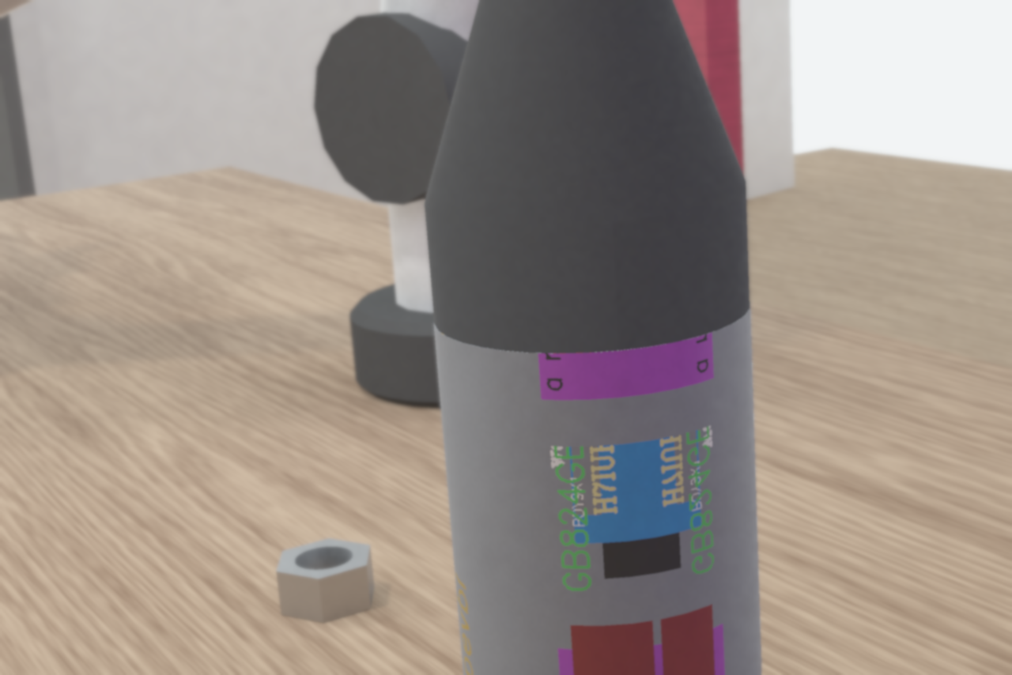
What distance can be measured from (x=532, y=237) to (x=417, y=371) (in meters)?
0.358

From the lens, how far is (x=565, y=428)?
0.919 ft

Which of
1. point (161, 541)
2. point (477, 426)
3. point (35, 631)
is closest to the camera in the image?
point (477, 426)

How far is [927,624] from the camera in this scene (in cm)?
42.2

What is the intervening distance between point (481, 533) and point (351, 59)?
1.169 feet

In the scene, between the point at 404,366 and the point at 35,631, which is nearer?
the point at 35,631

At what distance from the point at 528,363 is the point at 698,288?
32 millimetres

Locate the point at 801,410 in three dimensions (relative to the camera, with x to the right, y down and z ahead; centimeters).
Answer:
(11.1, 2.7, 60.0)

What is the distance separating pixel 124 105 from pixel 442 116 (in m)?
3.465

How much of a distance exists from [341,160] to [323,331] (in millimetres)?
147

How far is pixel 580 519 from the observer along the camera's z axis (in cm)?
28.4

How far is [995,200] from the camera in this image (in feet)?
17.300

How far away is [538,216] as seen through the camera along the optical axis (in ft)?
0.891

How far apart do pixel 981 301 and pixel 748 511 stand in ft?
12.881

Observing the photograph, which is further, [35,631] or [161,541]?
[161,541]

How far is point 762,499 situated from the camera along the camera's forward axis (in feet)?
1.691

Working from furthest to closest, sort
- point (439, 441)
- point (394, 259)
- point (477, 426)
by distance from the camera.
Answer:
point (394, 259)
point (439, 441)
point (477, 426)

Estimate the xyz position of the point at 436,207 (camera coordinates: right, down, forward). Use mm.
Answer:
(-12, -23, 287)

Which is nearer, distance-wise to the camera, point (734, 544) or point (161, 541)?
point (734, 544)

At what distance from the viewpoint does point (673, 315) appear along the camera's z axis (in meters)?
0.277

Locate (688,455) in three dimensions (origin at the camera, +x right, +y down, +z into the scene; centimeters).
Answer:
(3.2, 2.1, 28.5)

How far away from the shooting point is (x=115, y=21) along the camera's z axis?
151.74 inches

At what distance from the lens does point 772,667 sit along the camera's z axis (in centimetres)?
40.5
